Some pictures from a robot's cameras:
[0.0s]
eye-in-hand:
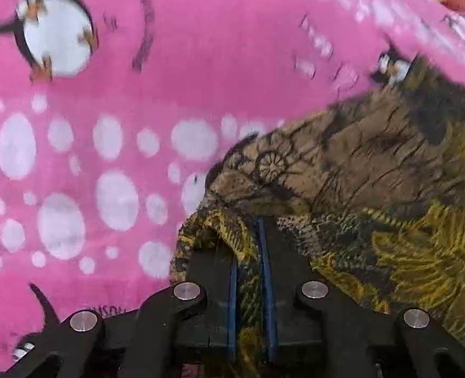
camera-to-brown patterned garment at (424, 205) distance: 0.146 m.
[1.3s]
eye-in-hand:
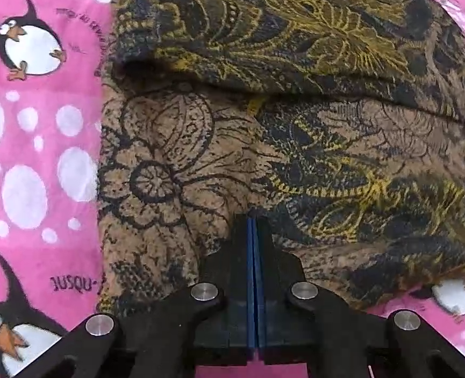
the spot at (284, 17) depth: 0.164 m.
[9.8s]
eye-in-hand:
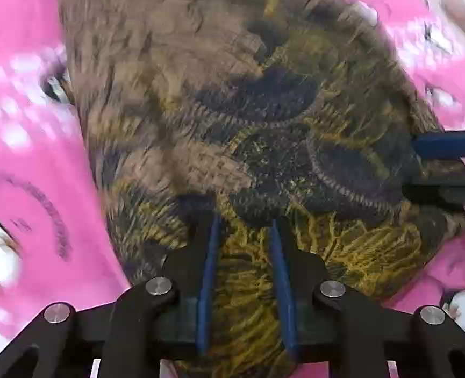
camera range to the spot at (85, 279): 0.111 m.
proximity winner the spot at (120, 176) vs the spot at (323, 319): The spot at (323, 319).
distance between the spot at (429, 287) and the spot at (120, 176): 0.166 m.
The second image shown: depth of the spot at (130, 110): 0.115 m.
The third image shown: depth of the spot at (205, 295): 0.079 m.
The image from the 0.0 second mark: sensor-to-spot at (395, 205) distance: 0.142 m.
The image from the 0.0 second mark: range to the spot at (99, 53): 0.114 m.
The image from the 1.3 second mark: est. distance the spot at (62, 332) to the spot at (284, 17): 0.179 m.
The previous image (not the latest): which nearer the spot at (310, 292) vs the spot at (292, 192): The spot at (310, 292).
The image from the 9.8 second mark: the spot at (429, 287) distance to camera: 0.154 m.
